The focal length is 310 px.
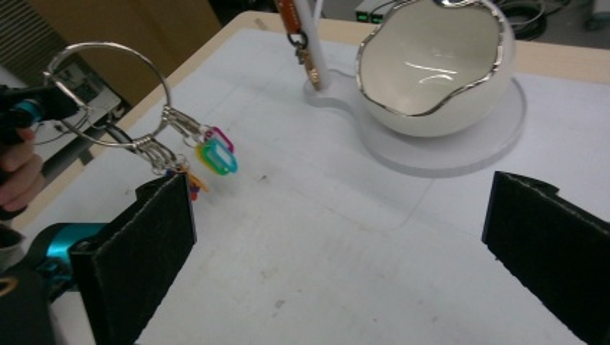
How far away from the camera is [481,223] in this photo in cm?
26.2

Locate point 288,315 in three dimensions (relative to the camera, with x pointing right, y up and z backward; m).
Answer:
(-0.014, -0.124, -0.268)

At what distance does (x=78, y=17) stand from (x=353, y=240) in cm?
179.3

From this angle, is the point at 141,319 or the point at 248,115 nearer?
the point at 141,319

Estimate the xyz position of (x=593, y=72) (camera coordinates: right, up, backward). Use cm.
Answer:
(29.7, 10.3, -32.1)

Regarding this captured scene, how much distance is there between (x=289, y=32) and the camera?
0.334 metres

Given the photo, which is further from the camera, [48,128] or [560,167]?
[48,128]

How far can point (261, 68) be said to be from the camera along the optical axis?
0.503 m

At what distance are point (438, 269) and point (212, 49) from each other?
59.0 cm

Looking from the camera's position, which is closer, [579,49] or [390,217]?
[390,217]

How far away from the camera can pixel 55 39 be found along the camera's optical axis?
60.29 inches

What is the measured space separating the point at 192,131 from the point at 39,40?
5.842 feet

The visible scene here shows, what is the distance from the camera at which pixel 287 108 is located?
0.426 m

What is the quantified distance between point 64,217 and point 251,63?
14.25 inches

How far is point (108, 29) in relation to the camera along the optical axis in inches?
60.82

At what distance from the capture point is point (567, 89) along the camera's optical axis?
30.9 centimetres

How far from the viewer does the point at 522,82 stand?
33.0 centimetres

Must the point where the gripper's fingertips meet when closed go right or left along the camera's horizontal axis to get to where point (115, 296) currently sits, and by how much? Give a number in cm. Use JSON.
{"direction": "left", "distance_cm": 4.6}

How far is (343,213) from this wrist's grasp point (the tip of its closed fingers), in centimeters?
20.1

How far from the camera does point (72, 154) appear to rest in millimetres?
1757

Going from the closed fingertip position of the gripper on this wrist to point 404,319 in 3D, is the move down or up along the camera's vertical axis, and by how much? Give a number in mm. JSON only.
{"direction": "down", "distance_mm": 107}

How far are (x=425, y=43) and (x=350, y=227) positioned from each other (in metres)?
0.202

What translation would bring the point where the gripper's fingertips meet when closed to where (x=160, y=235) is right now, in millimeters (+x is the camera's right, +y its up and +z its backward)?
(-44, -9, 37)

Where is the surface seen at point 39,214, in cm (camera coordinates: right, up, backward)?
(-39.8, -6.5, -46.5)

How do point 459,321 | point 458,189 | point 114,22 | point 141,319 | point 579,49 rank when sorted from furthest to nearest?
point 114,22, point 579,49, point 458,189, point 459,321, point 141,319

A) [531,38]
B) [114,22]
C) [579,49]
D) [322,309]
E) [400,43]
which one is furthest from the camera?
[114,22]

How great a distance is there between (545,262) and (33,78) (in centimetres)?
212.7
